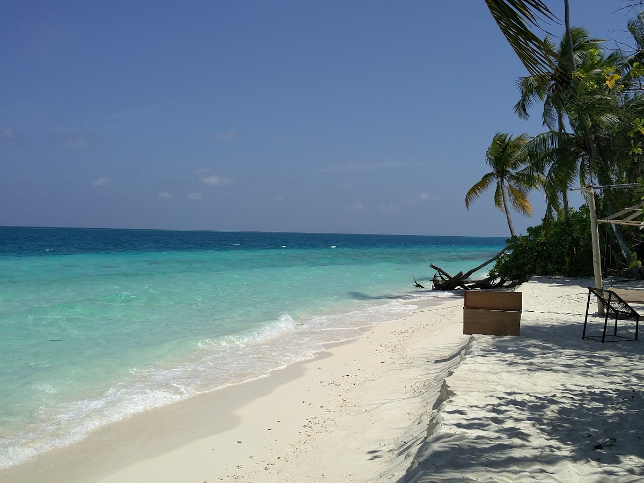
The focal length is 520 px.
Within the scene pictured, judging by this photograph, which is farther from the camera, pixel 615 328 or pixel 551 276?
pixel 551 276

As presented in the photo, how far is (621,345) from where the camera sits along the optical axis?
6.88 metres

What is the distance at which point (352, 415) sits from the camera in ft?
17.4

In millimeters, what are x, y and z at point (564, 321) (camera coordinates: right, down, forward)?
(4183, 1373, 8822)

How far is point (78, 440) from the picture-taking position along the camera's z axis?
529cm

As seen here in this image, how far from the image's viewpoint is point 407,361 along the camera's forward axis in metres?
7.29

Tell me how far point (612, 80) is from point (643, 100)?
661 centimetres

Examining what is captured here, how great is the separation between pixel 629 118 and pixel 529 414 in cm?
780

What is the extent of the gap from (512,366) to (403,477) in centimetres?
289

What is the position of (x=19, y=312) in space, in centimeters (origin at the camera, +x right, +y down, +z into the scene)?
(-781, 184, 1368)

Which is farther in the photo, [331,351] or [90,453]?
[331,351]

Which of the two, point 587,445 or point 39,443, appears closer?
point 587,445

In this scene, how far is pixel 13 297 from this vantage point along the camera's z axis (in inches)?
660

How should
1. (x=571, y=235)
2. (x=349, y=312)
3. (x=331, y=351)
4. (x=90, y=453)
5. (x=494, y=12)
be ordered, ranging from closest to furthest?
(x=494, y=12)
(x=90, y=453)
(x=331, y=351)
(x=349, y=312)
(x=571, y=235)

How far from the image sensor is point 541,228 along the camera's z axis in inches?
691

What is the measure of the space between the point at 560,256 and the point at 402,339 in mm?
9855

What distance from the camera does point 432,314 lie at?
12.5 metres

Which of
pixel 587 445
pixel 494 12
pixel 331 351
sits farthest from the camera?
pixel 331 351

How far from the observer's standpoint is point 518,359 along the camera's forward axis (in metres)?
6.08

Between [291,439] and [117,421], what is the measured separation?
2.15m

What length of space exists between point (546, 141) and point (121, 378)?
541 inches

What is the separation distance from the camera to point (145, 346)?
958 cm

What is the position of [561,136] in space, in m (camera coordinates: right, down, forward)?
(7.03, -3.07, 15.03)
